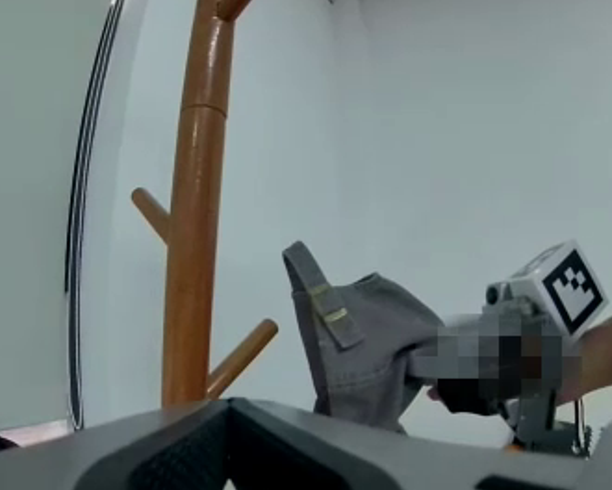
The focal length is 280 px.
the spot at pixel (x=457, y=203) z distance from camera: 101.9 centimetres
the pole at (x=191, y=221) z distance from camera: 15.5 centimetres
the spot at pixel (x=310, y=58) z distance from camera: 100.4 centimetres
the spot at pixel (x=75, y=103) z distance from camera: 49.8 centimetres
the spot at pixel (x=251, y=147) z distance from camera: 73.7 centimetres
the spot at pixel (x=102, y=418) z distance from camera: 42.2 centimetres
